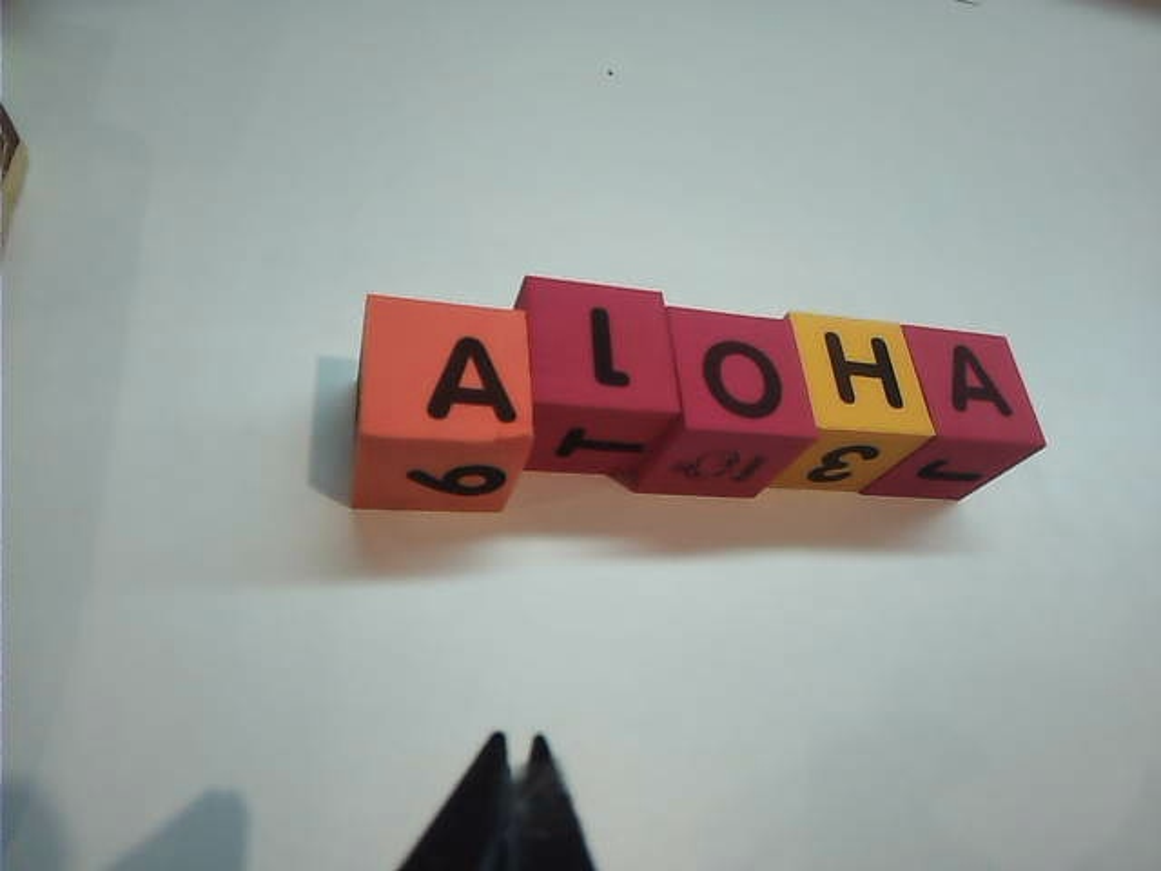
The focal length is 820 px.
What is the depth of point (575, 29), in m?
0.438
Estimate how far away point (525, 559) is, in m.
0.285
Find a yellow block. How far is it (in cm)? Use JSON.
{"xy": [864, 389], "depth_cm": 30.3}
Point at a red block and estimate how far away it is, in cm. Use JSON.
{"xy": [599, 336], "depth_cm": 27.8}
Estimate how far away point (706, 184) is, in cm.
40.9
